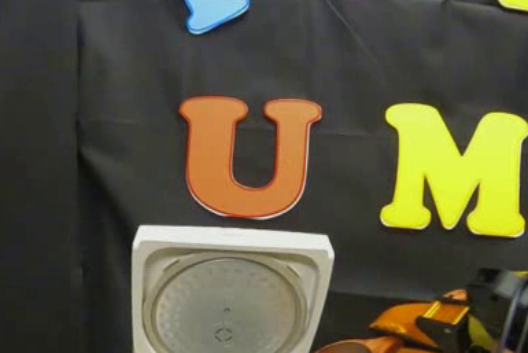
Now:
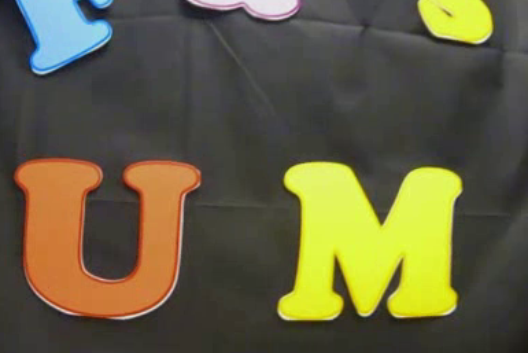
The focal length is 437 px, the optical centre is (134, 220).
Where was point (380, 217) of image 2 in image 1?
[460, 149]
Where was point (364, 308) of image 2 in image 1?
[447, 222]
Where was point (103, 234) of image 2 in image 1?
[248, 153]
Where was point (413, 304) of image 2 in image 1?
[488, 223]
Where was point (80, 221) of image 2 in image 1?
[230, 143]
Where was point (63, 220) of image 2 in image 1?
[217, 142]
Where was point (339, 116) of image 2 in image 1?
[427, 68]
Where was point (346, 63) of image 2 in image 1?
[430, 27]
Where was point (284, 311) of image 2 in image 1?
[385, 218]
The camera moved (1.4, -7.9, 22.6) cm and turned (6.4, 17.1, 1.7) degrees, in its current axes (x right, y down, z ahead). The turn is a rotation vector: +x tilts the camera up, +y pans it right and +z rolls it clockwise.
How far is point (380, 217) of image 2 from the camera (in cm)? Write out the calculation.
Match in image 1: (460, 149)
Lens distortion: too large to triangulate
Estimated depth ≈ 60.7 cm
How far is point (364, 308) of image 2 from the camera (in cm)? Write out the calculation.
Match in image 1: (447, 222)
Lens distortion: too large to triangulate
Estimated depth ≈ 60.4 cm
